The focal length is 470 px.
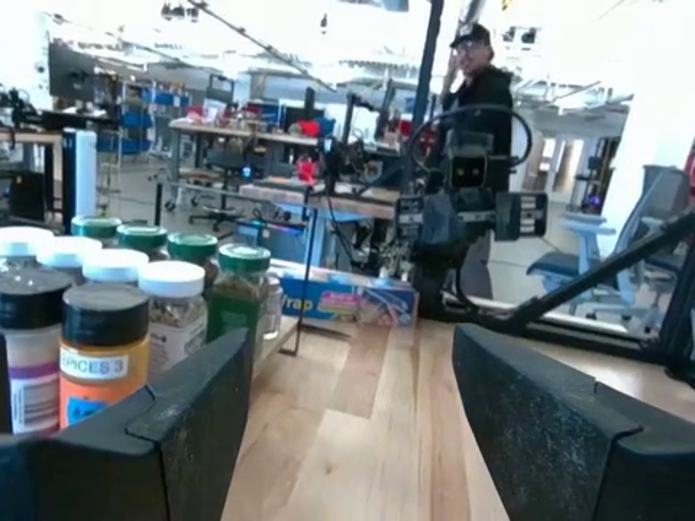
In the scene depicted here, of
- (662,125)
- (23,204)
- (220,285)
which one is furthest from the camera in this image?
(662,125)

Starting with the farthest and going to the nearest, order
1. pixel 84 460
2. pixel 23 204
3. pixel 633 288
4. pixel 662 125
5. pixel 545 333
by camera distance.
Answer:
1. pixel 662 125
2. pixel 23 204
3. pixel 633 288
4. pixel 545 333
5. pixel 84 460

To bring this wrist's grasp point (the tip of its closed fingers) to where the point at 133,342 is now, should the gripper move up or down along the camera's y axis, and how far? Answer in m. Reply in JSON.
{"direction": "down", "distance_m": 0.024}

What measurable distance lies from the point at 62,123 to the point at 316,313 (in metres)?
3.682

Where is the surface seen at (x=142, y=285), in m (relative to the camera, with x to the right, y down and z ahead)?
(-0.134, 0.017, 0.297)

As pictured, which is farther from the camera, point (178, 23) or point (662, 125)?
point (178, 23)

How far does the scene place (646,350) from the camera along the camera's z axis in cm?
71.6

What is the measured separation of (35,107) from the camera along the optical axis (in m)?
3.354

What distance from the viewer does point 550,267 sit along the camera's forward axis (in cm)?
299.6

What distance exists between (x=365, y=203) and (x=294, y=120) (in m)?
2.278

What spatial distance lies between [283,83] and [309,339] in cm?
451.7

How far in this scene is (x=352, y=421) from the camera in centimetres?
44.5

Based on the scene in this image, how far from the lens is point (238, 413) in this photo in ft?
0.280

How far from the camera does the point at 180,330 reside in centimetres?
31.0

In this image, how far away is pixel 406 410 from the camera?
18.91 inches

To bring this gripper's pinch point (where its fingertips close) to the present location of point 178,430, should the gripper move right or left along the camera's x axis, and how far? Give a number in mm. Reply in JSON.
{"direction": "left", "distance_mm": 24}

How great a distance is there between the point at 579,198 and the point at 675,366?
13.888ft

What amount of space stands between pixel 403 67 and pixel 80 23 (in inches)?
123.95

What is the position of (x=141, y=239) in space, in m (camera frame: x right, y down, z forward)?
(-0.183, -0.018, 0.401)

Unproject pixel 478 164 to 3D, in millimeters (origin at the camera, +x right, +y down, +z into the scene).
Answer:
(161, -119, 594)

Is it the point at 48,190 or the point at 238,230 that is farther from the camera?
the point at 48,190

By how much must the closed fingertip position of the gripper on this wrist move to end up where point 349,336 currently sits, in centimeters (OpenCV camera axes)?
(0.0, 8.3, 52.8)

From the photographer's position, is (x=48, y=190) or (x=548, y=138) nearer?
(x=48, y=190)

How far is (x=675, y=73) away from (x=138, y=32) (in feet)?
15.897

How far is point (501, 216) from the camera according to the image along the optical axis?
0.571 meters

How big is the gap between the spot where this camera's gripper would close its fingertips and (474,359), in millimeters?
26

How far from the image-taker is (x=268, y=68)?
4629mm
